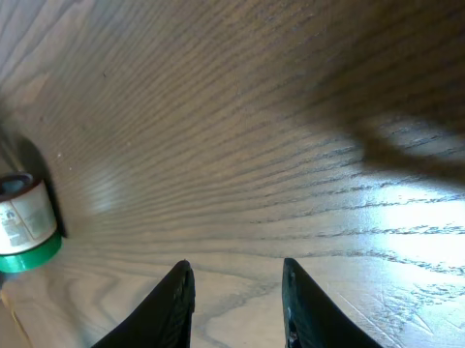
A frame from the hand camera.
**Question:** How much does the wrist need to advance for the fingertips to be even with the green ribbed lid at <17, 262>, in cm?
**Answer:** 18.2 centimeters or so.

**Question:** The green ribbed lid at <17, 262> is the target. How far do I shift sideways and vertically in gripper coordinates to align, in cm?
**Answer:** The gripper should go 22.3 centimeters to the left and 14.8 centimeters down.

